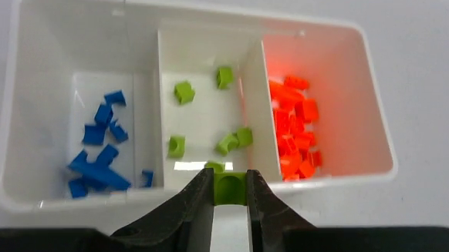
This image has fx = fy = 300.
How far is the green brick at (231, 189) from the end effector fingertips? Answer in millimeters. Leave out the unit.
10
